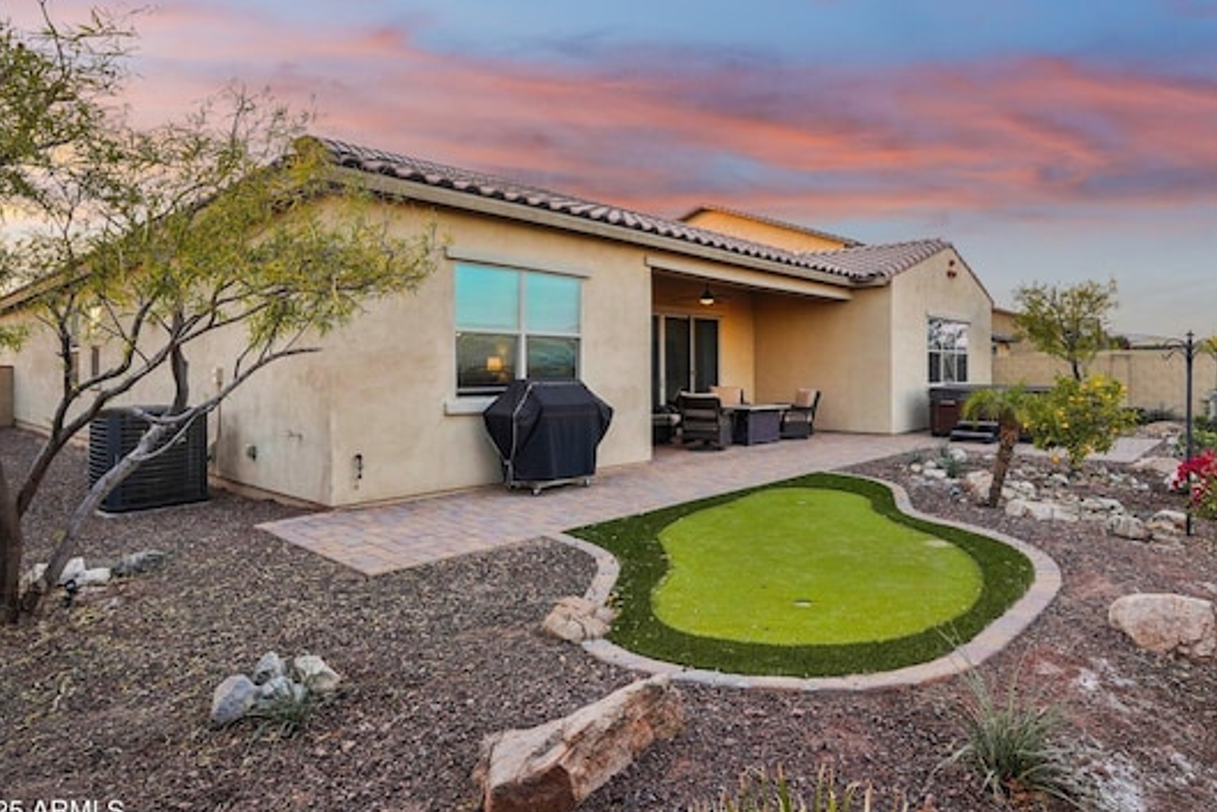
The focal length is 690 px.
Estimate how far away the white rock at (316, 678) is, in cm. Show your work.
Endpoints: (294, 656), (334, 693)
Actual size ≈ 26.1 cm
Apparent size = √((334 − 294)² + (693 − 656)²) = 54 px
Distance = focal length × actual size / apparent size = 690 × 26.1 / 54 = 333.5 cm
